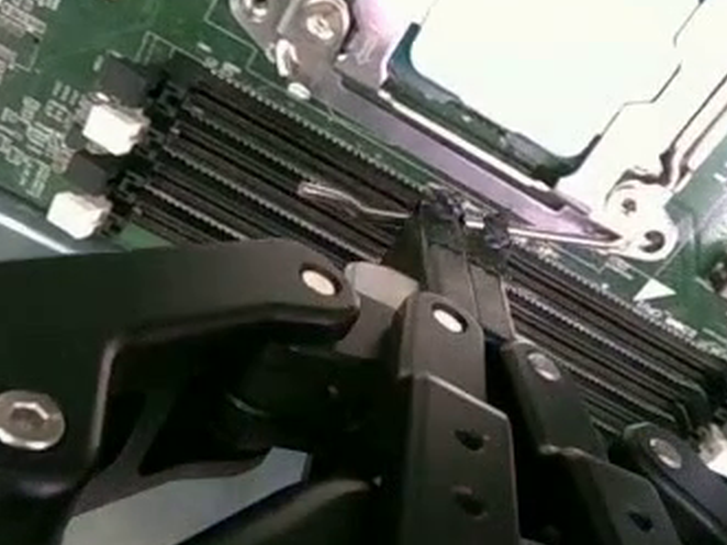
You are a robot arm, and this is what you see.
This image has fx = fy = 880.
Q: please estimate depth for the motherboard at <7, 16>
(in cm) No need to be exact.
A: The motherboard at <7, 16> sits about 17 cm away.
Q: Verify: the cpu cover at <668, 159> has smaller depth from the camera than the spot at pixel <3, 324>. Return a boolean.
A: false
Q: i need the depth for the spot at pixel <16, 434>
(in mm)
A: 70 mm, roughly.
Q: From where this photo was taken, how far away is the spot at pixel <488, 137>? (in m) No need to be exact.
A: About 0.17 m.
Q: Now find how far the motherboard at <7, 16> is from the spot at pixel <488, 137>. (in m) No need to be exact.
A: Around 0.10 m, point to point.
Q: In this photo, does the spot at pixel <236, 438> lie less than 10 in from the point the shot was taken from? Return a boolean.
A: true
